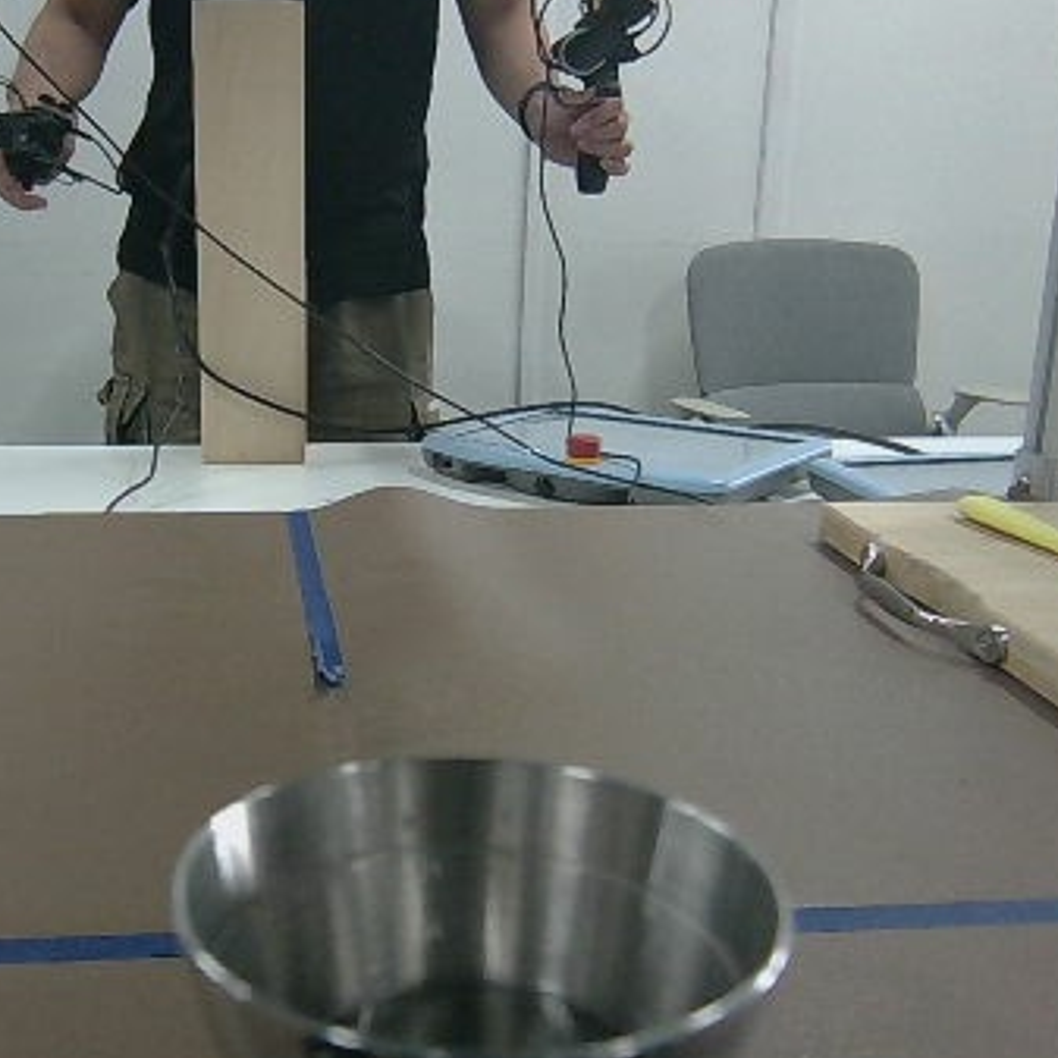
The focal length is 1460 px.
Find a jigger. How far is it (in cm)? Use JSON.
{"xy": [478, 1006], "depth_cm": 19.9}
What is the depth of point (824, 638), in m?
0.535
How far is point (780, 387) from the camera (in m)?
2.502
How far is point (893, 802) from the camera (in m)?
0.403
